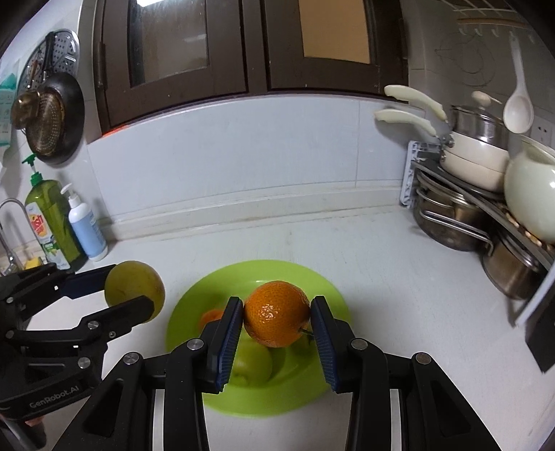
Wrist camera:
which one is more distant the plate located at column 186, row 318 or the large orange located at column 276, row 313 plate
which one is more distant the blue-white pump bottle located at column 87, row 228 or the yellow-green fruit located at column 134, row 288 blue-white pump bottle
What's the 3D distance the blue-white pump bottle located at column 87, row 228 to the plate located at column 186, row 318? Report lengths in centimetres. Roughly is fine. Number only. 32
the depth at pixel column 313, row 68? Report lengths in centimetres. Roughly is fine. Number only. 39
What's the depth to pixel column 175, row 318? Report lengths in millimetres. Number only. 243
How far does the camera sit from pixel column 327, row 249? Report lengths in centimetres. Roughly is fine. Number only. 37
